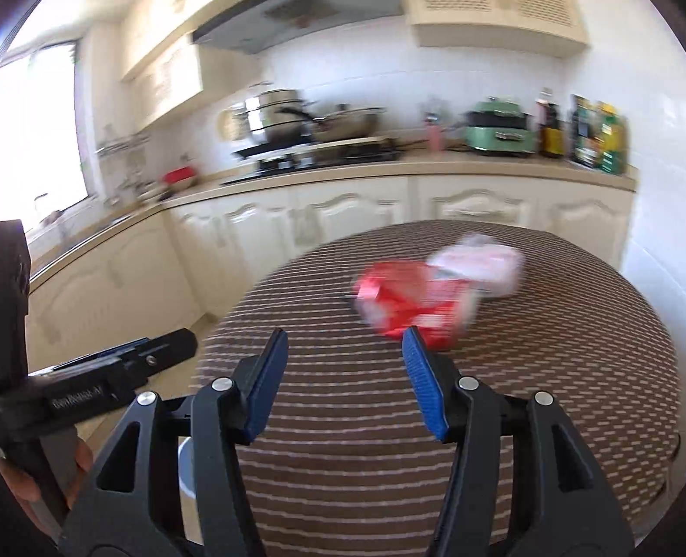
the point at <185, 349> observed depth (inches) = 5.3
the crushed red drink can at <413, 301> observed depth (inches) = 8.9
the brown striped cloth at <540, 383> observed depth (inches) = 6.4
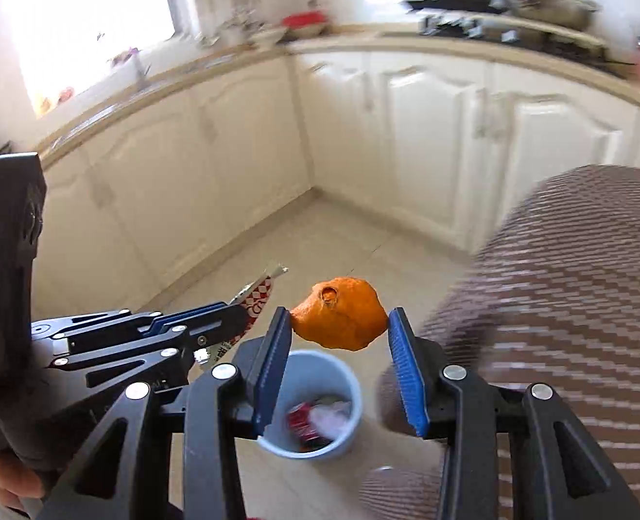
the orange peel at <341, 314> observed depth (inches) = 4.7
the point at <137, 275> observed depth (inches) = 39.9
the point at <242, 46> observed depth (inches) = 53.1
